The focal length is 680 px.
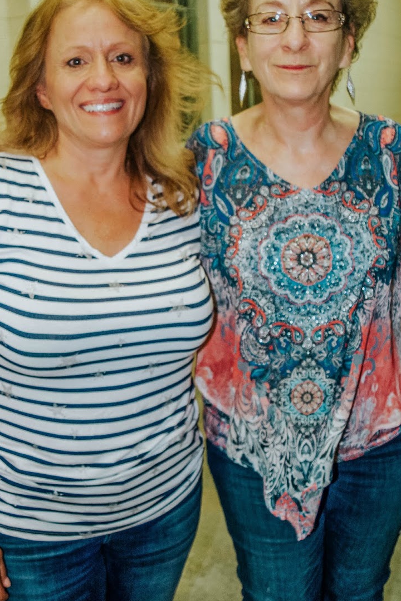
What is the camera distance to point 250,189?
1.18 metres

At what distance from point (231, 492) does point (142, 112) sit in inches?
27.9

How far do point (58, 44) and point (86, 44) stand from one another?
5cm

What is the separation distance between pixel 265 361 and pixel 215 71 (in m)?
3.46

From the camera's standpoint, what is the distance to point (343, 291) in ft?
3.76

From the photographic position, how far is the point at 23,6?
291 centimetres

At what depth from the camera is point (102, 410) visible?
1.05 meters

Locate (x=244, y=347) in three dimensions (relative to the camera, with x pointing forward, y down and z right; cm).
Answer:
(118, 8, 8)

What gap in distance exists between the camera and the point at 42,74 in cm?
116

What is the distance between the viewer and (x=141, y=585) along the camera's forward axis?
3.92 feet

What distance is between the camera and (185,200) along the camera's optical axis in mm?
1183

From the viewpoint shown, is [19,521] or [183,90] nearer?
[19,521]

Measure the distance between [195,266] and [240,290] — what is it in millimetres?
90

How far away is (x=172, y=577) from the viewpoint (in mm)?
1238

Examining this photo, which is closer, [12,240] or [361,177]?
[12,240]

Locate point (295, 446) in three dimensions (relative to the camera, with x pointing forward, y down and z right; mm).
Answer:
(1177, 250, 162)

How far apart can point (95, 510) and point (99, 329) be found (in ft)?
1.01

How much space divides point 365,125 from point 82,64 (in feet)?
1.71

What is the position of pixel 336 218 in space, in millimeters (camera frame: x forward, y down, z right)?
(1159, -141, 232)

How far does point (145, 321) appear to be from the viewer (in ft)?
3.42
